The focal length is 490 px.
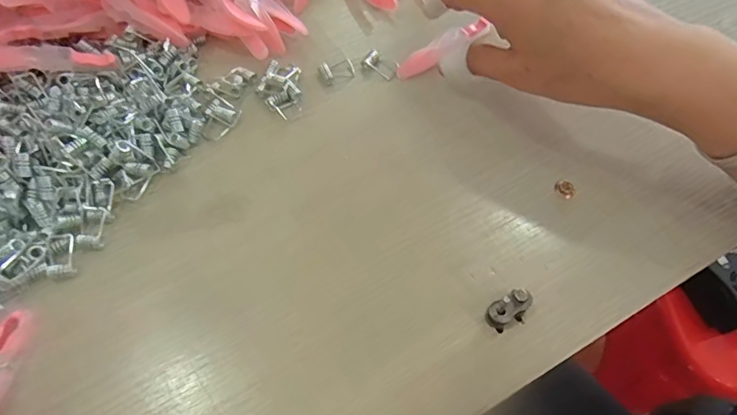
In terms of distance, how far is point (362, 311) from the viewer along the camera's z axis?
10.18 inches

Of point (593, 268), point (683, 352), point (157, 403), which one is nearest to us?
point (157, 403)

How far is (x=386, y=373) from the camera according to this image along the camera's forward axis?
24.5 centimetres

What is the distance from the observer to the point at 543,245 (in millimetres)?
276

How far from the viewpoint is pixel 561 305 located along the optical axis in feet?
0.85

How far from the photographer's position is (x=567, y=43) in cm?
24.0

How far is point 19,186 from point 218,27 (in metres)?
0.15

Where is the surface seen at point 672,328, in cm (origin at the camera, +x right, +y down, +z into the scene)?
(32.9, 13.1, 53.9)

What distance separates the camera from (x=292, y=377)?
0.805 feet

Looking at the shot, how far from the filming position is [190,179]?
29.5 centimetres

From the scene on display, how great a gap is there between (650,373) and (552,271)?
39.8 centimetres

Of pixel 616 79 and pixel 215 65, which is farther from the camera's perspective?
pixel 215 65

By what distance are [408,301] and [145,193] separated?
165 mm

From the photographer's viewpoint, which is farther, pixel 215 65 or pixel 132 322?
pixel 215 65

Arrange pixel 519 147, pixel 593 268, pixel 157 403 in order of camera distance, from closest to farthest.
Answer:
pixel 157 403 → pixel 593 268 → pixel 519 147

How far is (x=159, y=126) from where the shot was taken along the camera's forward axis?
297mm

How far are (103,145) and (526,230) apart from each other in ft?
0.81

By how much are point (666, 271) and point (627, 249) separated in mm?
21

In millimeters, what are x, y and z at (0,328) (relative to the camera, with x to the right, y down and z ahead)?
(-182, 60, 242)

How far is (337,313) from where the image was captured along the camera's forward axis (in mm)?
258

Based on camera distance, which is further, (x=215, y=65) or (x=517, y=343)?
(x=215, y=65)

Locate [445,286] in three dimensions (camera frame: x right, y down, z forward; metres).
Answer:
(0.041, 0.042, 0.263)

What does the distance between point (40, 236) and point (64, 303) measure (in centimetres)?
4.0
